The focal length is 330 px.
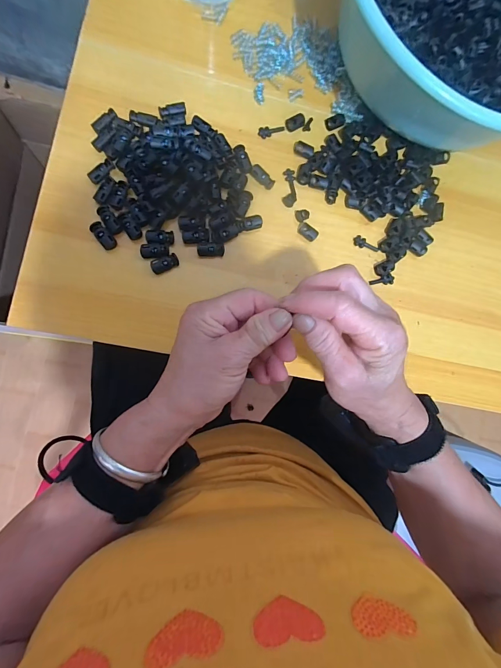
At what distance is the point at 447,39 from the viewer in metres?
0.370

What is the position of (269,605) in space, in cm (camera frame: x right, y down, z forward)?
(0.9, 12.8, 15.4)

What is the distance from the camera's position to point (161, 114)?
33.5 centimetres

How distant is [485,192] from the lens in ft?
1.322

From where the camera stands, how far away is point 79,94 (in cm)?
32.7

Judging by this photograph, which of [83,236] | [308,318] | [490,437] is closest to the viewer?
[308,318]

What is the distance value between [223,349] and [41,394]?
0.738 m

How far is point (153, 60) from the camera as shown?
1.137 ft

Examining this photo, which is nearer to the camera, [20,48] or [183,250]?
[183,250]

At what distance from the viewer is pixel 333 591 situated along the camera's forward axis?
0.164m

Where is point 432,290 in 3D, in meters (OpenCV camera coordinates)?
(0.210, -0.050, 0.377)

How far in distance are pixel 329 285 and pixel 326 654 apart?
194 mm

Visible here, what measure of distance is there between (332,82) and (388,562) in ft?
1.494

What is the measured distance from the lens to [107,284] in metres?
0.321

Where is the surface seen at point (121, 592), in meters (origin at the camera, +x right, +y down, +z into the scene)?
(-0.065, 0.131, 0.165)

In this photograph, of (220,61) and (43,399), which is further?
(43,399)

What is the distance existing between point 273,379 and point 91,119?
311mm

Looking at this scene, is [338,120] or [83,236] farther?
[338,120]

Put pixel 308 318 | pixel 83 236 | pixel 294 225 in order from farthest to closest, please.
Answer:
1. pixel 294 225
2. pixel 83 236
3. pixel 308 318

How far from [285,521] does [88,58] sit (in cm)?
46.4

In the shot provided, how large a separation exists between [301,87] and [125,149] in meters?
0.208

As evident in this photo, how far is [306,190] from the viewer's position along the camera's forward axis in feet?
1.170

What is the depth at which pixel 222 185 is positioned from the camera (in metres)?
0.338
